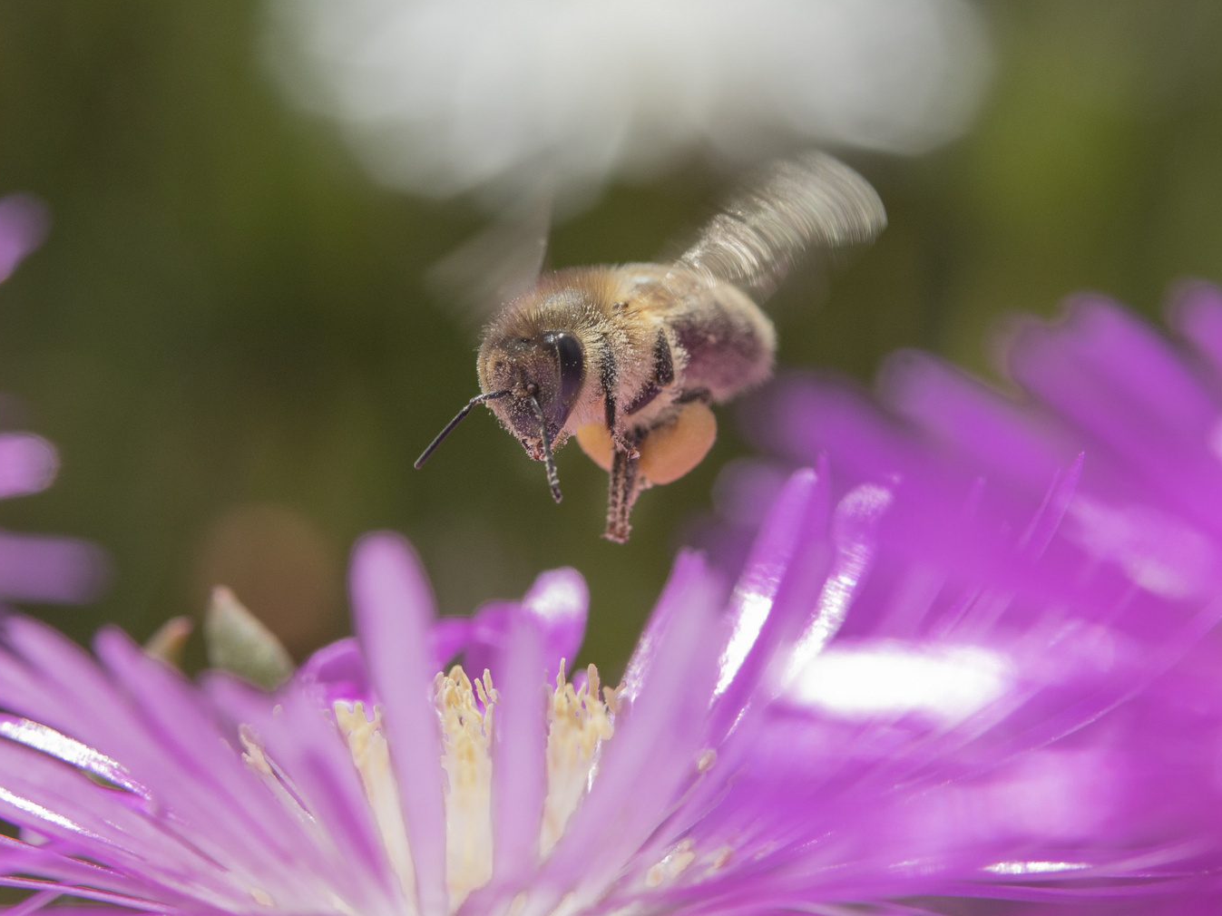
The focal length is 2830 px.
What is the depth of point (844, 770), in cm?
7.0
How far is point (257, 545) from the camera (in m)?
0.133
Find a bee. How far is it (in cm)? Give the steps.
Location: (650, 329)
Edges: (413, 465), (873, 190)
Size in the image = √((873 − 413)² + (465 − 190)²) = 536 px
True size ≈ 1.7 cm
Depth = focal length × true size ÷ size in the image = 2830 × 1.7 ÷ 536 = 9.0 cm
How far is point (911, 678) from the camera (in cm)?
7.0
